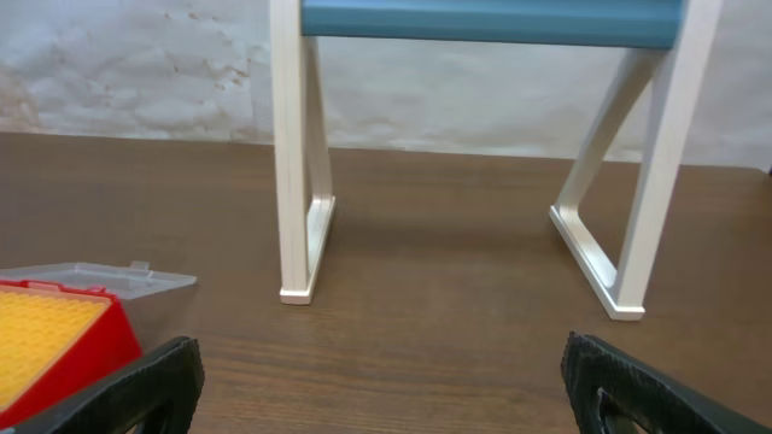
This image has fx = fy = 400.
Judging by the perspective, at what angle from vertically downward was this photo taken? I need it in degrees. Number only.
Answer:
57
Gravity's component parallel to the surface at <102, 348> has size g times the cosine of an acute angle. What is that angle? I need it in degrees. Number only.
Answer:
1
